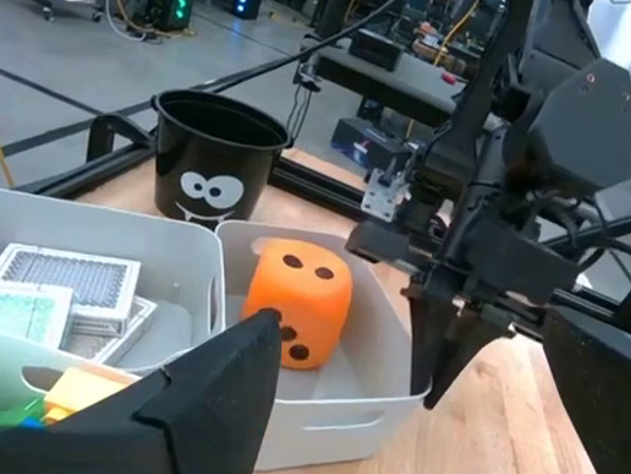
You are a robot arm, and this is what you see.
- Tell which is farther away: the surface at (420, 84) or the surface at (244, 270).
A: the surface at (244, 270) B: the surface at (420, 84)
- B
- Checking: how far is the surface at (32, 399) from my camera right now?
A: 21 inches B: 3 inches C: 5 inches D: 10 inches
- D
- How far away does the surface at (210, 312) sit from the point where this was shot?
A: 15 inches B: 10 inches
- A
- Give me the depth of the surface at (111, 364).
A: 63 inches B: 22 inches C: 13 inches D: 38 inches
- C
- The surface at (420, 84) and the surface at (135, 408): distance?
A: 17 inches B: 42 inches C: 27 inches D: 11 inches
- B
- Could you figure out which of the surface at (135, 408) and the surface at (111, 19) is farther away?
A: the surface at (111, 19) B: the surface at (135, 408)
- A
